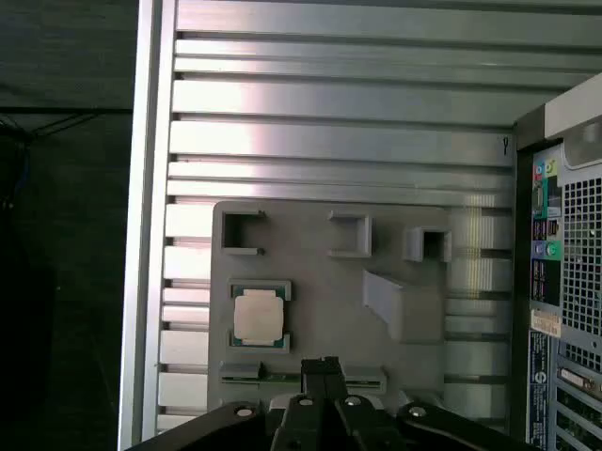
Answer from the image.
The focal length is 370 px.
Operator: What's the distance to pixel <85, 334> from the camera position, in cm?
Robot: Its depth is about 118.6 cm.
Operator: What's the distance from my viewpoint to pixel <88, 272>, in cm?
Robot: Around 119.6 cm.
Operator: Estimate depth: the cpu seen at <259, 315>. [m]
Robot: I'd estimate 0.328 m.
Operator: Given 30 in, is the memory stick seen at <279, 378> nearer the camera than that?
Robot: Yes
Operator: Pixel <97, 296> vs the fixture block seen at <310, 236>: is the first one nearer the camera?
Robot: No
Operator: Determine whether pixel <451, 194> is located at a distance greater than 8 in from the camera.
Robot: Yes
